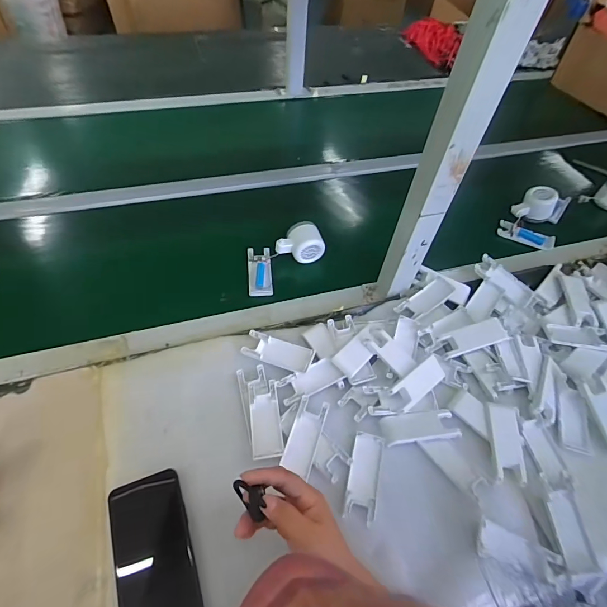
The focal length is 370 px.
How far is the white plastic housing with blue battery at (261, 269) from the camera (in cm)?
64.3
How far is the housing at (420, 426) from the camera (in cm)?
49.2
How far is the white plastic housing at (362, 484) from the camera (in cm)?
45.6
